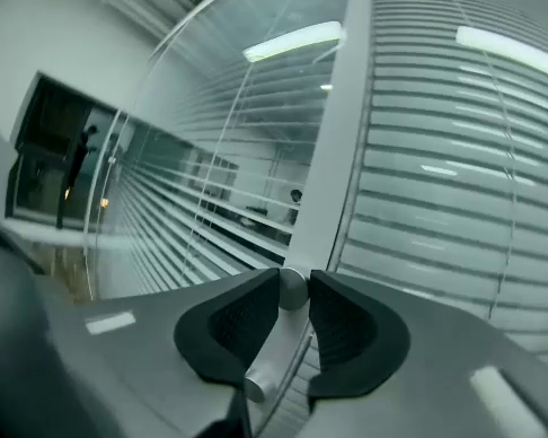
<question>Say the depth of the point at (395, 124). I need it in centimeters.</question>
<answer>11.6</answer>
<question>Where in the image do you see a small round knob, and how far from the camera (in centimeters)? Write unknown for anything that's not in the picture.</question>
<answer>(293, 290), 11.9 cm</answer>
